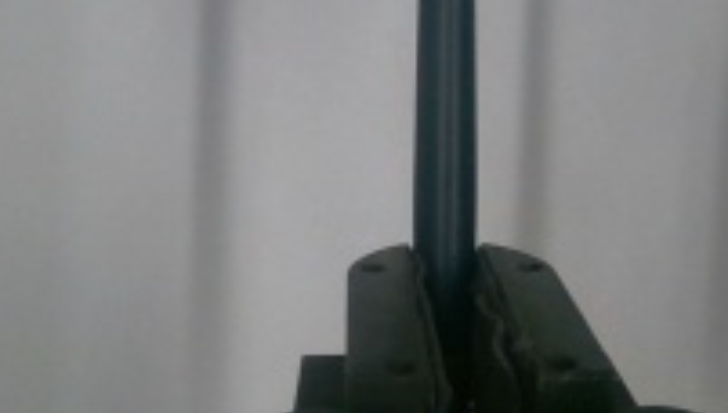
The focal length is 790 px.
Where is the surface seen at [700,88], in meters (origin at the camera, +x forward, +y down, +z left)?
(0.200, -0.030, -0.085)

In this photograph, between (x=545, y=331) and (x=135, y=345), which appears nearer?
(x=545, y=331)

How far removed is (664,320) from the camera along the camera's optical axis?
20.0 centimetres

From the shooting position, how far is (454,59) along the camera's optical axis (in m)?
0.088

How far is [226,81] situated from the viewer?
199 millimetres

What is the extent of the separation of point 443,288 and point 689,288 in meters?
0.133

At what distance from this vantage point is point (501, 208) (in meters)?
0.200

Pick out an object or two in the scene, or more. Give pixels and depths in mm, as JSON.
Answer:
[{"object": "pencil", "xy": [443, 99], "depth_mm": 88}]

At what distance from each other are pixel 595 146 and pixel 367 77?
0.060 metres

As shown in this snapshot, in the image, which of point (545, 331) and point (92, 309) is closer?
point (545, 331)

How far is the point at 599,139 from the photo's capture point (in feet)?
0.656

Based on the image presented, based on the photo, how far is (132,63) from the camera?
0.198 m

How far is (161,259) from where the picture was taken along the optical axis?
0.652 feet

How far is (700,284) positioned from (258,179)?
0.381 ft

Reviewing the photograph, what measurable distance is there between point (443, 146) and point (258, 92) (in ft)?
0.385

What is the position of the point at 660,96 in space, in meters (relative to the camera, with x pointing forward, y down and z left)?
(0.200, -0.028, -0.075)

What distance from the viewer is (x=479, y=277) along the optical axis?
3.64 inches

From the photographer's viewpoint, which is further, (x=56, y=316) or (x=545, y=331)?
(x=56, y=316)
